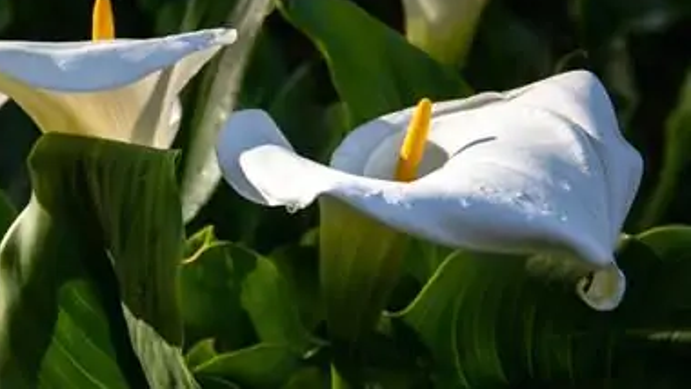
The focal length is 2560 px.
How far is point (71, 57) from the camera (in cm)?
80.2
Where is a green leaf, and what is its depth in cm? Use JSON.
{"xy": [226, 73], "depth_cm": 100.7}
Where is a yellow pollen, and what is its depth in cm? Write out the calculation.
Position in the image: (413, 142)
Endpoints: (402, 180), (428, 99)
Span in pixels = sqrt((428 - 402)**2 + (180 - 99)**2) = 85 px
Physical span ~ 2.9 cm
Distance = focal length * physical span / span in pixels = 2560 * 2.9 / 85 = 87.3 cm
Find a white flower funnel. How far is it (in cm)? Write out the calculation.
Position in the image: (470, 173)
Endpoints: (219, 155), (637, 188)
Span in pixels = sqrt((637 - 219)**2 + (188 - 155)**2) = 419 px
Physical span ~ 13.2 cm
Distance = focal length * physical span / span in pixels = 2560 * 13.2 / 419 = 80.6 cm
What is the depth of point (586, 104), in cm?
86.5
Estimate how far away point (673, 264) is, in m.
0.903
